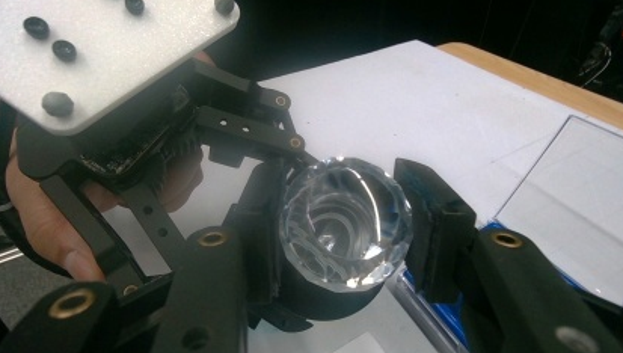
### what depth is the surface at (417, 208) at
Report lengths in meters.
0.085 metres.

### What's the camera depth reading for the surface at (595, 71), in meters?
1.481 metres.

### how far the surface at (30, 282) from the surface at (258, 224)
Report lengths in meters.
1.234 metres.

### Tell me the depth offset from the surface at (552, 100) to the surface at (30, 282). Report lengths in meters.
0.577 metres.

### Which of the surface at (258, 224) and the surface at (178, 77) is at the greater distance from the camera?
The surface at (178, 77).

